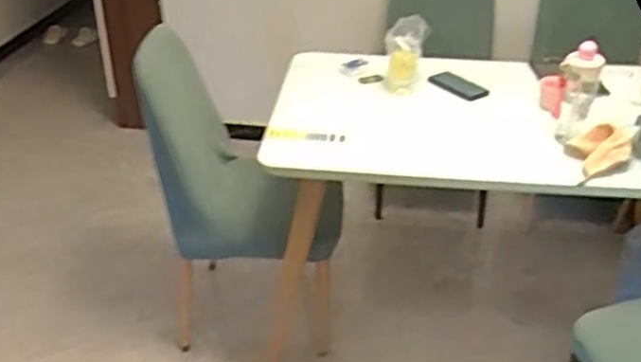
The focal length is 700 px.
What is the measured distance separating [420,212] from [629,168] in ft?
3.660

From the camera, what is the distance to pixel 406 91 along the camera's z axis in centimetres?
186.3

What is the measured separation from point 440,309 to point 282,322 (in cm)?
65.8

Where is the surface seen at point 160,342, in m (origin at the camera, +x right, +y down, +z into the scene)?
(-0.479, 0.483, 2.095)

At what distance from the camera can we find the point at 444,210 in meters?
2.621

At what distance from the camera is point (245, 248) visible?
72.25 inches

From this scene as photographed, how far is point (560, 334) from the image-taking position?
7.412 feet

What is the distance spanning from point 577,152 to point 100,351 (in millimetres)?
1438

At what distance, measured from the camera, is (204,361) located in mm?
2023

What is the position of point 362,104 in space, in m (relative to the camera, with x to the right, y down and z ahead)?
(0.110, -0.201, 1.847)

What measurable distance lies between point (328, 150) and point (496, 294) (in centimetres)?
110.0

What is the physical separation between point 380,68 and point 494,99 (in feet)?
1.054

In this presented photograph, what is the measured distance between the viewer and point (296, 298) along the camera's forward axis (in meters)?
2.040

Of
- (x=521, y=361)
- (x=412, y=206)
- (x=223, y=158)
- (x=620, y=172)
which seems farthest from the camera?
(x=412, y=206)

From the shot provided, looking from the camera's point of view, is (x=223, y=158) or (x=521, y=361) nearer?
(x=223, y=158)

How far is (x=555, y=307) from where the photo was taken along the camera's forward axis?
231.9 cm

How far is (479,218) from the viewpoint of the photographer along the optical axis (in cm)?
261.4

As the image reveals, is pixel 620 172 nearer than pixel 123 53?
Yes

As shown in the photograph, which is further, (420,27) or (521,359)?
(521,359)

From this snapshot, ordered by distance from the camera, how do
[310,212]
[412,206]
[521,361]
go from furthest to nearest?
[412,206] > [521,361] > [310,212]

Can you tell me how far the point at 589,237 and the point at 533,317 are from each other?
383mm

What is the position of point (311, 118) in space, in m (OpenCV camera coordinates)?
(-0.025, -0.162, 1.823)

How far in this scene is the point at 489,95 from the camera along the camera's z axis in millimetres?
1841
